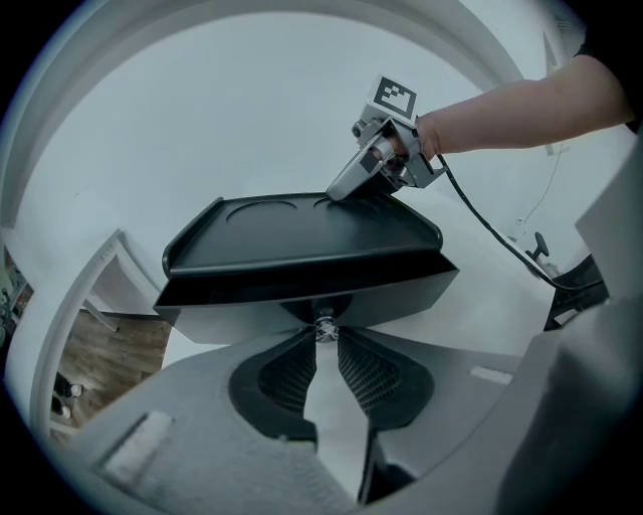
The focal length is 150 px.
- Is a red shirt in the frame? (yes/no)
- no
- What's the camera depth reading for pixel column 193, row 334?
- 11.0cm
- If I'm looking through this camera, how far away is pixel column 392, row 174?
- 18.8cm
